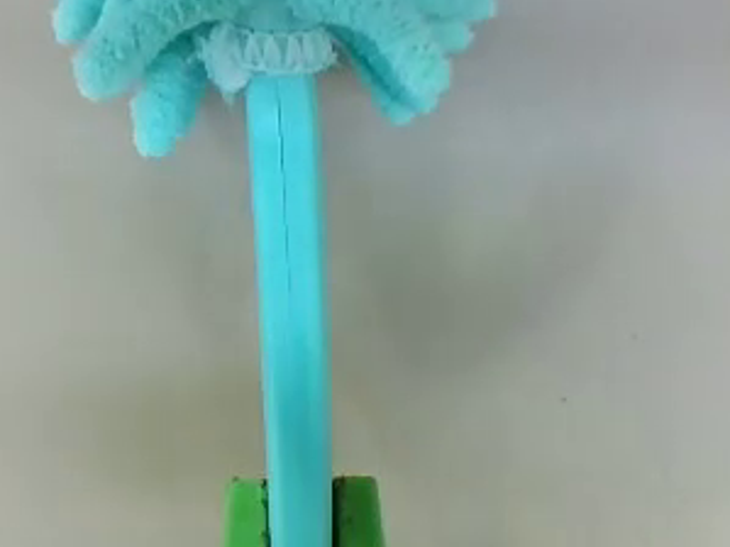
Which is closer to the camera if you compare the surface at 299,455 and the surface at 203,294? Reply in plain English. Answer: Comparing the surface at 299,455 and the surface at 203,294, the smaller distance from the camera belongs to the surface at 299,455.
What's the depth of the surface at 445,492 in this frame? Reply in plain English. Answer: The surface at 445,492 has a depth from the camera of 237 mm.
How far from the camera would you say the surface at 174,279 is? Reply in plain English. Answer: Seen from the camera, the surface at 174,279 lies at a depth of 226 mm.
